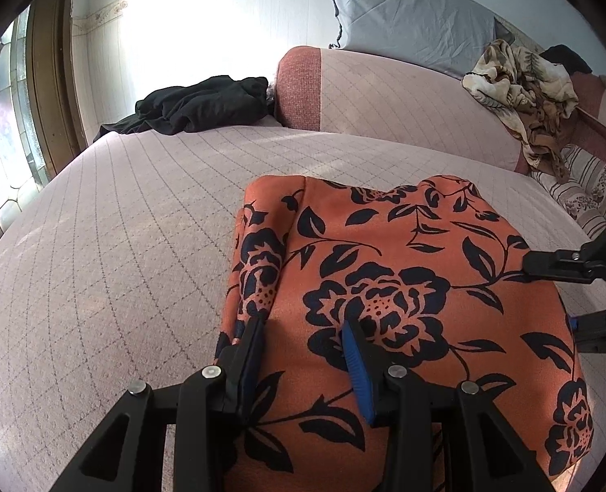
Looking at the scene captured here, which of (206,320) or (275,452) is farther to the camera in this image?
(206,320)

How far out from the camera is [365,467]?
6.7cm

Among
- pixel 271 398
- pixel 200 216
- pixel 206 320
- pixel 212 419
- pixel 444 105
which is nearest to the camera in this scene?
pixel 212 419

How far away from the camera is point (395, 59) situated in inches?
20.15

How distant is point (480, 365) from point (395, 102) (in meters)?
0.562

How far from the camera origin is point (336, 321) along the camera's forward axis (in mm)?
121

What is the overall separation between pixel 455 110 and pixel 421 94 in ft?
0.337

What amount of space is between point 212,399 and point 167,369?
7.8 centimetres

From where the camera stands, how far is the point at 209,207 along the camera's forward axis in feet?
0.806

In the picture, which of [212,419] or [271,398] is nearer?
[212,419]

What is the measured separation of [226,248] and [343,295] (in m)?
0.113

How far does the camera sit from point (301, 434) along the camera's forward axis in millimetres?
78

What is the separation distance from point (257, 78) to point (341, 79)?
18.8 cm

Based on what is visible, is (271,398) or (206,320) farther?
(206,320)

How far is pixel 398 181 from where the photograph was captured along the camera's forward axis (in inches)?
12.85

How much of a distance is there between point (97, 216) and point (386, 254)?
315 mm

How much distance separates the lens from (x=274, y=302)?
0.431 feet

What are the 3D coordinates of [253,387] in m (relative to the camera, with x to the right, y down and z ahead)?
(-0.019, 0.053, 0.082)

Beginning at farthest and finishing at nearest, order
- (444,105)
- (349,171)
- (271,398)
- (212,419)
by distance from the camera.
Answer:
(444,105) → (349,171) → (271,398) → (212,419)

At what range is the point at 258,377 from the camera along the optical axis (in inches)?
3.81

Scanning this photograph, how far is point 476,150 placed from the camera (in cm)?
51.2

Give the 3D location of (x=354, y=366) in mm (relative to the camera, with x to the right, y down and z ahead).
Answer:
(20, 46, 87)

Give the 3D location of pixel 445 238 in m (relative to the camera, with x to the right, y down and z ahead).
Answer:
(0.100, -0.007, 0.156)
